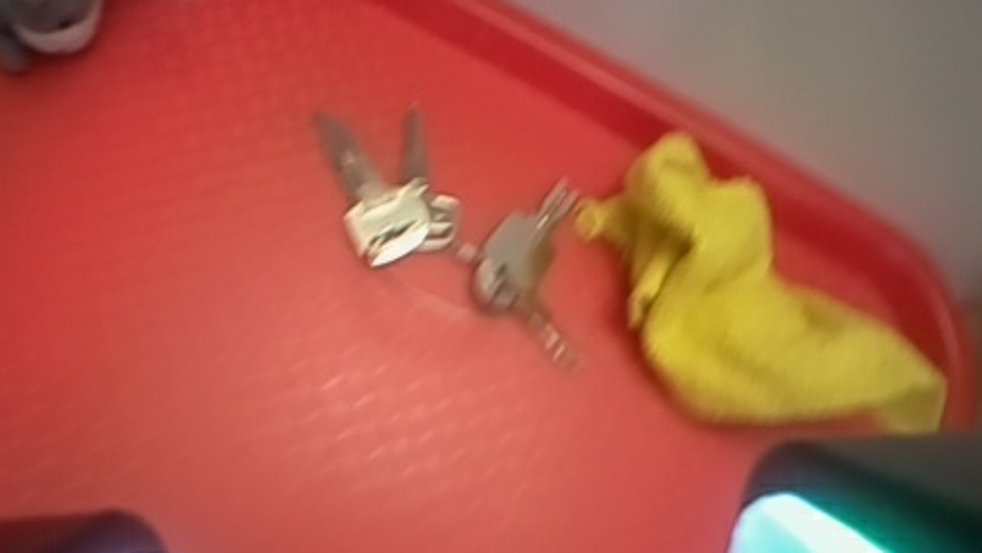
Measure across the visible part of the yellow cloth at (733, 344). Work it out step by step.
True size ≈ 5.7 cm
Edges: (678, 399), (794, 284)
Size in the image = √((794 - 678)² + (399 - 284)²) = 163 px
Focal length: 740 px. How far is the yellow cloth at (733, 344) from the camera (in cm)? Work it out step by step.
Depth = focal length · true size / size in the image = 740 · 5.7 / 163 = 25.9 cm
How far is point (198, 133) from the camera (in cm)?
25.4
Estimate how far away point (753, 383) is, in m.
0.229
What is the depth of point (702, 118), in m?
0.282
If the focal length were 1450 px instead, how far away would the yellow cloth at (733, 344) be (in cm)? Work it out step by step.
Depth = focal length · true size / size in the image = 1450 · 5.7 / 163 = 50.7 cm
